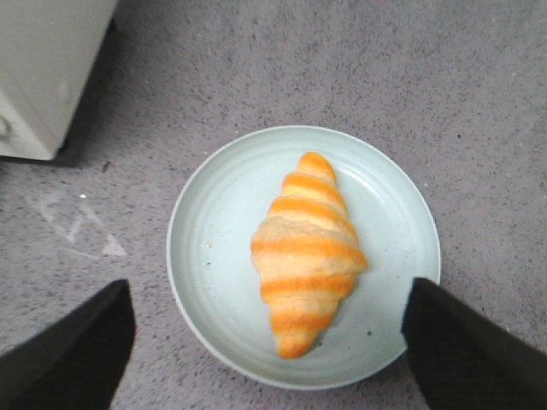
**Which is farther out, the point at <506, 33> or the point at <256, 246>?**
The point at <506, 33>.

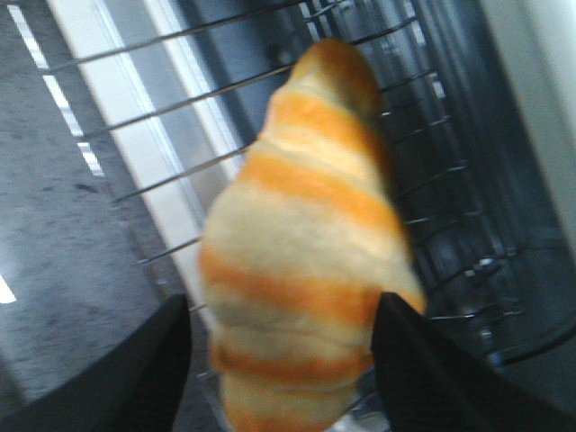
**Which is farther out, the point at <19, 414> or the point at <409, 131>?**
The point at <409, 131>.

